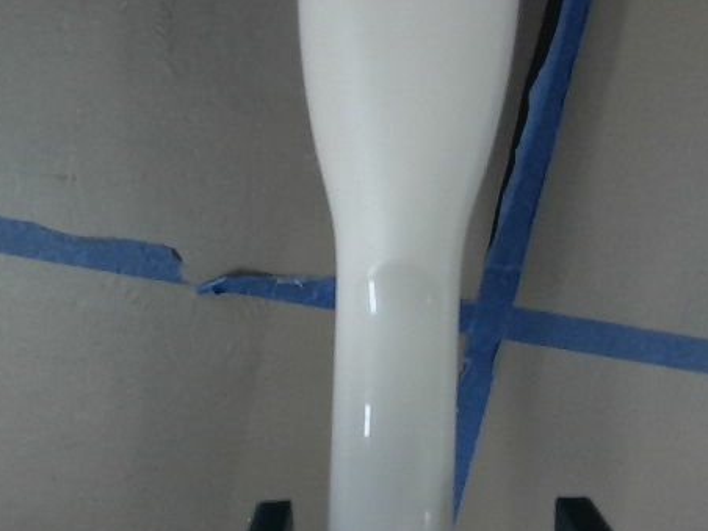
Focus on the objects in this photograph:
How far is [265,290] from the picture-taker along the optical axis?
0.194 meters

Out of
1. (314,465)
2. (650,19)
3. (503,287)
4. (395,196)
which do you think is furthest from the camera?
(314,465)

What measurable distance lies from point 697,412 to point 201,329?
0.140 meters

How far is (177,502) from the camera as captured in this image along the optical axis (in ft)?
0.709

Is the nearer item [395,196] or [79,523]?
[395,196]

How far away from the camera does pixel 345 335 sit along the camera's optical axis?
0.444 feet

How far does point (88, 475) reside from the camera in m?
0.214

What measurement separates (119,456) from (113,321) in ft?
0.140

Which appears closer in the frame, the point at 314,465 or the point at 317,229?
the point at 317,229

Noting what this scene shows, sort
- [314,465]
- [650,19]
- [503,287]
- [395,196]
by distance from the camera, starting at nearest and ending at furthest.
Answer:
[395,196]
[650,19]
[503,287]
[314,465]

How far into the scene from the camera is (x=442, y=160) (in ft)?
0.419

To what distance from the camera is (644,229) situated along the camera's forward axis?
18.5 centimetres

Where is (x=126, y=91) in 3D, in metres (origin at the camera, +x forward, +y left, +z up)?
(0.179, 0.055, 0.042)

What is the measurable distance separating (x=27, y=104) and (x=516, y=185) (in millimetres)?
122

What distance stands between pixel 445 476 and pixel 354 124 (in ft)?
0.225

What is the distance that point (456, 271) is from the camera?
0.137 meters

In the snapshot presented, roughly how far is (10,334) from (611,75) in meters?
0.171

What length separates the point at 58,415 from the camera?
0.683 ft

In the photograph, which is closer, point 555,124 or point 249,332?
point 555,124

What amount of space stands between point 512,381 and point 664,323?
43mm

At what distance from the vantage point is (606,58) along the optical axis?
0.172 meters

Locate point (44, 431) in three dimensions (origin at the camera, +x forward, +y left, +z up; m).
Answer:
(0.210, 0.089, -0.048)

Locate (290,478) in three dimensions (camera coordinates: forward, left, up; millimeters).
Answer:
(213, 19, -62)
